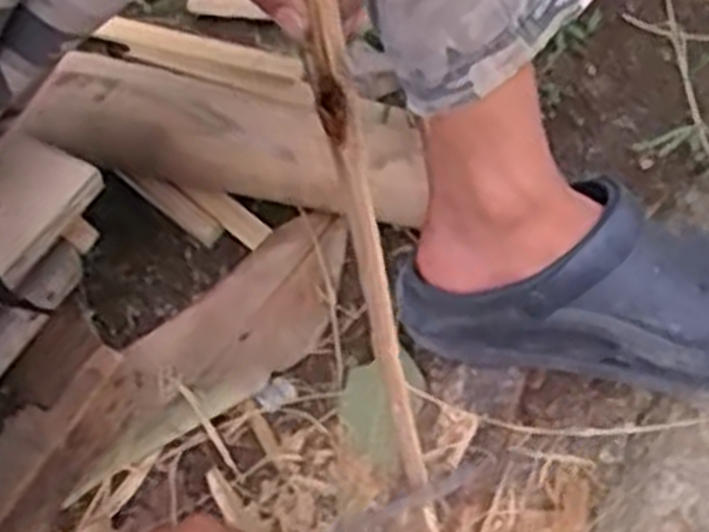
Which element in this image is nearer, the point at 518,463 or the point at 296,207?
the point at 518,463

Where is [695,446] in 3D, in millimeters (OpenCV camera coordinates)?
(219, 116, 657)

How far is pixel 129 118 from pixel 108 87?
0.03 meters

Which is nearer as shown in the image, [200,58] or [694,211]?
[694,211]

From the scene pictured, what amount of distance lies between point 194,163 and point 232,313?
12.5 centimetres

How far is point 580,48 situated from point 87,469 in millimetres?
556

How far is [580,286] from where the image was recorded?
2.074 ft

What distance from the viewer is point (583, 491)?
2.251ft

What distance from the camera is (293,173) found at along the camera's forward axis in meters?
0.81

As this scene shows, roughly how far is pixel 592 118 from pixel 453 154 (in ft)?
1.06

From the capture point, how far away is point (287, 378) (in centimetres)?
77.1

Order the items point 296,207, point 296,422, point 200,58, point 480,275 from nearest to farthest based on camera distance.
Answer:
point 480,275, point 296,422, point 296,207, point 200,58

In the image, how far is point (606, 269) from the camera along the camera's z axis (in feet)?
2.05

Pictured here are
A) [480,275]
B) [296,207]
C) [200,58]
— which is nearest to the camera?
[480,275]

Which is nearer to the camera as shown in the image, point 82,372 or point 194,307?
point 82,372

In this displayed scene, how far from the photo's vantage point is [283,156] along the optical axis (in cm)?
80.3

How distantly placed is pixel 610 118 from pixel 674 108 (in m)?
0.06

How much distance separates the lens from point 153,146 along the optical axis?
84.8 centimetres

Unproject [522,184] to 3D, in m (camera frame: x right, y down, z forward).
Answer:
(0.101, -0.048, 0.628)

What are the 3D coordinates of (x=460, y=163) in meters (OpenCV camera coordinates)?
(0.062, -0.059, 0.619)

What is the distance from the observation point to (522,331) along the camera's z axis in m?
0.66

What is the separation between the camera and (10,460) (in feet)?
2.27

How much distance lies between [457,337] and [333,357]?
128mm
